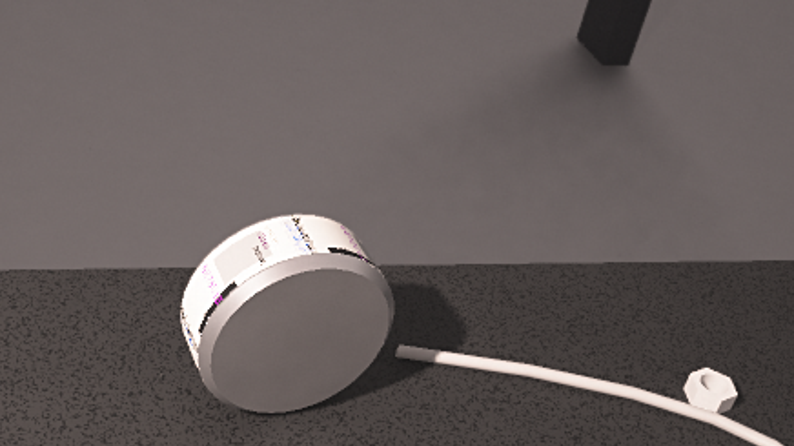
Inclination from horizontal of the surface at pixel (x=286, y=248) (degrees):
11 deg
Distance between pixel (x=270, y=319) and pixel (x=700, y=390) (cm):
21.5 cm
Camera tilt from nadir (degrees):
56 deg
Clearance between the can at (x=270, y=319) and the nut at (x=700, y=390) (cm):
15.5 cm
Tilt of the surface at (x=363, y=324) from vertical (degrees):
0 deg
